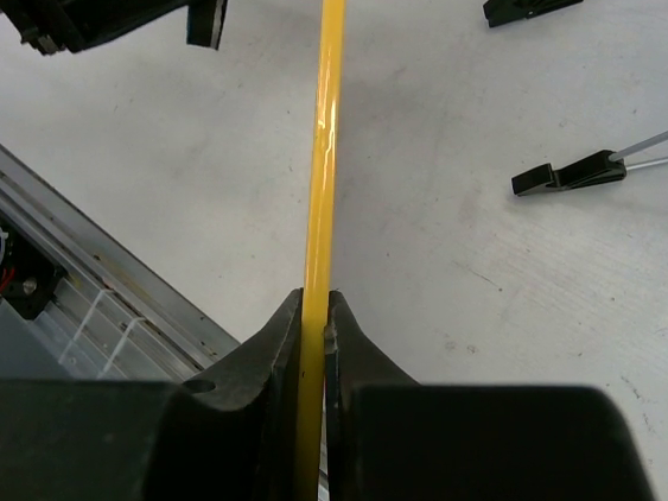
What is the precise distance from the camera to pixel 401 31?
1.339 feet

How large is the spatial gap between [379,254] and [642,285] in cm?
18.6

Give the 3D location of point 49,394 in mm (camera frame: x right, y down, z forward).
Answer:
(-22, 11, 35)

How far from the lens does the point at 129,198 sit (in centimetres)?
49.1

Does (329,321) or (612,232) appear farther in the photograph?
(612,232)

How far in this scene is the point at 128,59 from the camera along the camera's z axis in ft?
1.74

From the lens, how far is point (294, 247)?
16.11 inches

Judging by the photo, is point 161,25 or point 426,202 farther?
point 161,25

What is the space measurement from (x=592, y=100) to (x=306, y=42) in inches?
10.14

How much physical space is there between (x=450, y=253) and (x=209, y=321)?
22.7 centimetres

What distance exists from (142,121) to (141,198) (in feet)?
0.29

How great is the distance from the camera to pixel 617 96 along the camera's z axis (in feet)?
1.10

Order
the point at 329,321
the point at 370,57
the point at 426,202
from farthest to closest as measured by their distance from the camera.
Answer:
1. the point at 370,57
2. the point at 426,202
3. the point at 329,321

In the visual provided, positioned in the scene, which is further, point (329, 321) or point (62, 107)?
point (62, 107)

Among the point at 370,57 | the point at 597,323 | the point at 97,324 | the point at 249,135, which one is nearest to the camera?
the point at 597,323

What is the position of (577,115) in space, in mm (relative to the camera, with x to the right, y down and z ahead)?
(181, -101, 342)

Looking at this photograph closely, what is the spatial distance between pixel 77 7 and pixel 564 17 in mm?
340

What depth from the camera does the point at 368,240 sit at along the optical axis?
0.39 metres

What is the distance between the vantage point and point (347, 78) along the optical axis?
0.42 m

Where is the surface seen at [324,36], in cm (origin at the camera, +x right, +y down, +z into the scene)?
(-0.3, -6.0, 12.9)

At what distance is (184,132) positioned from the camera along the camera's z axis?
0.48 m

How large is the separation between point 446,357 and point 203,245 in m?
0.25

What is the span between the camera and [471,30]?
1.261 ft
